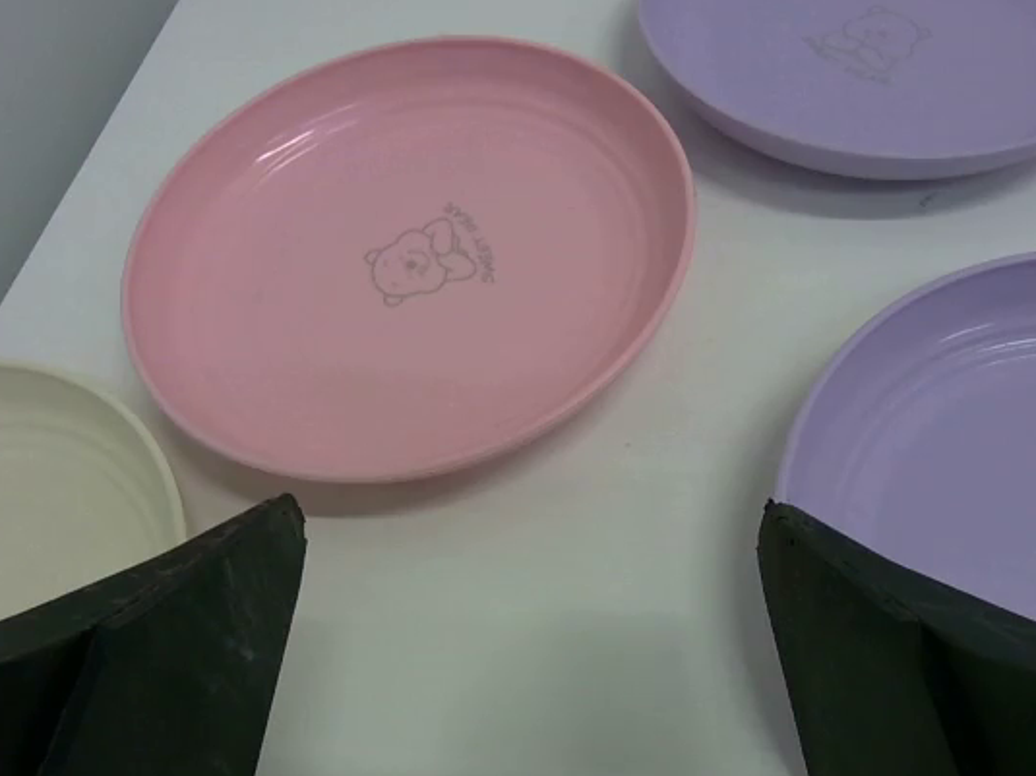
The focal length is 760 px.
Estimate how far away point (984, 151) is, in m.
0.248
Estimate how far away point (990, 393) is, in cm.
22.9
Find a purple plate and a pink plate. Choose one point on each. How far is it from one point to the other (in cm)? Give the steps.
Purple plate: at (847, 70), depth ≈ 30.8 cm
Pink plate: at (409, 256), depth ≈ 28.0 cm
Offset in the image plane ≈ 19.2 cm
Depth offset = 30.8 - 28.0 = 2.8 cm
Distance = √(offset in the image plane² + depth offset²) = √(19.2² + 2.8²) = 19.4 cm
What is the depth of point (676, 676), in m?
0.199
